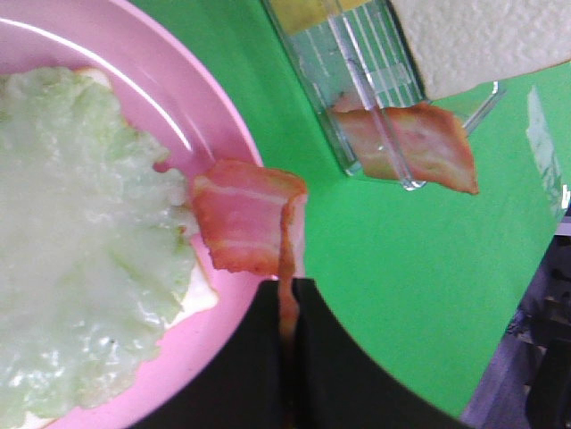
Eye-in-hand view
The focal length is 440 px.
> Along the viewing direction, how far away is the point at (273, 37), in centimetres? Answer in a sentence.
That's 24.0 centimetres.
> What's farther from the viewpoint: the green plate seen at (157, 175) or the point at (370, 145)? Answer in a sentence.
This photo doesn't show any green plate.
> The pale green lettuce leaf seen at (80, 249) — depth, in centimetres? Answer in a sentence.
I'd say 15.1 centimetres.
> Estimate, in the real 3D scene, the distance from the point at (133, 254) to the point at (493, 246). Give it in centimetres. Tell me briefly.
roughly 33.6 centimetres
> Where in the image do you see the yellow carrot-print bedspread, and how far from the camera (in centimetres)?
I don't see the yellow carrot-print bedspread anywhere in the frame.
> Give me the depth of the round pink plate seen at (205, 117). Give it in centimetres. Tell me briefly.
About 18.9 centimetres.
